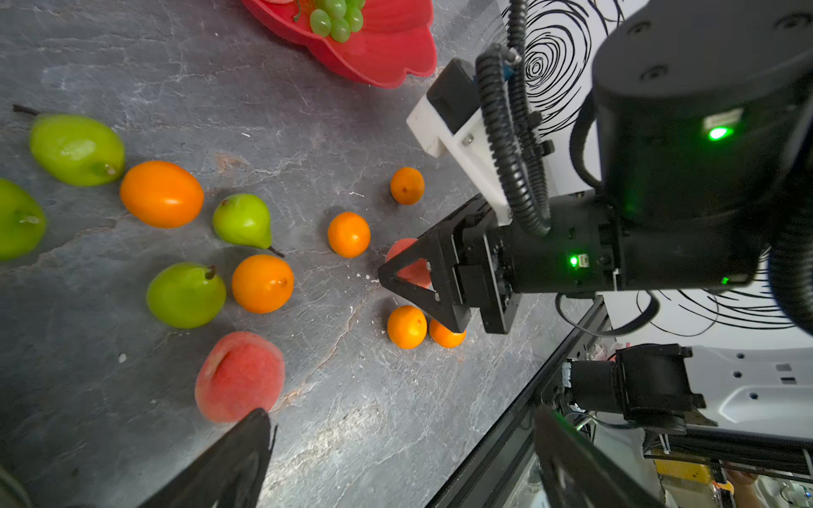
end effector tip to the green apple at column 187, row 290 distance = 11.4 cm
claw tip to the red scalloped fruit bowl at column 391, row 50 distance = 33.2 cm
